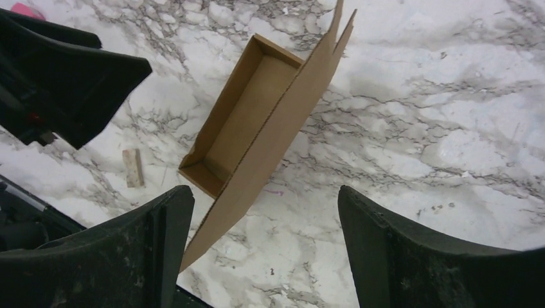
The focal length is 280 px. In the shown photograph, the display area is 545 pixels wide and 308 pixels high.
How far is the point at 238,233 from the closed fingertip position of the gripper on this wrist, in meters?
0.24

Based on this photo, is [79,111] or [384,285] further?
[79,111]

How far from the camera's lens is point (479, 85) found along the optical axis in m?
0.29

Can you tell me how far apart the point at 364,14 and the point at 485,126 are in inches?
7.13

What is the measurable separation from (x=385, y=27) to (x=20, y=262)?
352 millimetres

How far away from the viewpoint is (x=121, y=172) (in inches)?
15.90

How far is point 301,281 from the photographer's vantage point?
35.8 centimetres

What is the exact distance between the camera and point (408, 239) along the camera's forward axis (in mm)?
75

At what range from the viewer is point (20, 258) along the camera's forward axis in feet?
0.16

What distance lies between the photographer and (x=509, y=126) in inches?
11.52

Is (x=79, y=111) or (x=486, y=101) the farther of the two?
(x=486, y=101)

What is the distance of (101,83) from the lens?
0.19 meters

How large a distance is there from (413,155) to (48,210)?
0.54 meters

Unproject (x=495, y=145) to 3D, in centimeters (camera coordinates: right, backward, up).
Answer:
(23.8, -29.7, 1.1)

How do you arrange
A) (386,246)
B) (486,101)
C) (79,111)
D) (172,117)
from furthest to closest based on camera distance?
(172,117), (486,101), (79,111), (386,246)

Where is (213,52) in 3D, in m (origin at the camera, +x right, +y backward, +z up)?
(-0.078, -0.357, 0.132)

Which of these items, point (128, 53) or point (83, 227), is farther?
point (83, 227)

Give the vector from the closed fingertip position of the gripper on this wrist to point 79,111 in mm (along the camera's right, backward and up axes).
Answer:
(-125, -36, 48)

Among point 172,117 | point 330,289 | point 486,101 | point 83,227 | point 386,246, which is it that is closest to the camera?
point 386,246

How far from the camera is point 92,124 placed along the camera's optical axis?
0.19m

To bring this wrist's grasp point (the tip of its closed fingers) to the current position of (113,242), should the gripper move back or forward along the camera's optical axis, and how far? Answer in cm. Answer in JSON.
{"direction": "back", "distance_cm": 7.2}

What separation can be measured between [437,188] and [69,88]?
35.3 centimetres

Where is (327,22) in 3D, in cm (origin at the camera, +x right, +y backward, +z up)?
(6.2, -32.4, 15.5)

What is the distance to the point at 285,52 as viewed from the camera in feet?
0.97

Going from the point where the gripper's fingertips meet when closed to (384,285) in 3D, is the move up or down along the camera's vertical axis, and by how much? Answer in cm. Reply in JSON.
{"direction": "down", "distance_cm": 2.1}

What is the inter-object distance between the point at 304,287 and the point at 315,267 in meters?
0.03

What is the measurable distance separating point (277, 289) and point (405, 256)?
0.33 metres
